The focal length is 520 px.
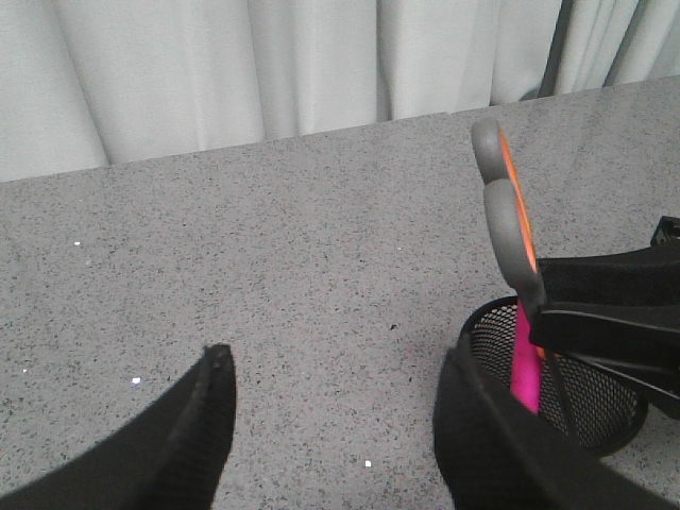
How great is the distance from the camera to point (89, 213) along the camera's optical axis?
1.505 feet

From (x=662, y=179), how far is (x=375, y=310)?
362 millimetres

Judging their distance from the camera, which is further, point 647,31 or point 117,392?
point 647,31

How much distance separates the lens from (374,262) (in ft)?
1.423

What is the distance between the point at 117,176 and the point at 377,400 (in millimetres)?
325

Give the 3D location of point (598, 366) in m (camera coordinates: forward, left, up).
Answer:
(0.224, -0.109, -0.056)

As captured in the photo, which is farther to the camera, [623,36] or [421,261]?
[623,36]

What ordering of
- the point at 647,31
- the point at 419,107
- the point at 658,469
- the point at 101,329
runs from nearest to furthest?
the point at 658,469 → the point at 101,329 → the point at 419,107 → the point at 647,31

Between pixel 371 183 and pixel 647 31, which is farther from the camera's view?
pixel 647 31

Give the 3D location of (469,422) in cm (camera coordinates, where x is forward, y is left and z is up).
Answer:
(9.3, -2.3, -3.3)

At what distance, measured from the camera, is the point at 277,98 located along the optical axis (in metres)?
0.553

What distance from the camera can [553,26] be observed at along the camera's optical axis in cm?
63.6

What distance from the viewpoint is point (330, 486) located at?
0.301m

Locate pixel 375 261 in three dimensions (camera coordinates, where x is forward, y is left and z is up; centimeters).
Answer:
(43.5, -2.9, -2.3)

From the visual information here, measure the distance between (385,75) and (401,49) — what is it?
0.038m

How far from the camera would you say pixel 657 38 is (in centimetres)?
68.5

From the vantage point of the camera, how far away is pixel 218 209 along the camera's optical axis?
1.548ft

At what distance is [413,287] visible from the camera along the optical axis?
0.416m

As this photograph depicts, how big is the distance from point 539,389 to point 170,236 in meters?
0.319

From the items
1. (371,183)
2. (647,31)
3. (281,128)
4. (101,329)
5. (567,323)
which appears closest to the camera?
(567,323)

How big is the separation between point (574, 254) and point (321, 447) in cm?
27.7

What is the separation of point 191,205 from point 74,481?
427 millimetres

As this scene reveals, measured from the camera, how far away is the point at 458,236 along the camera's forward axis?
0.464 metres
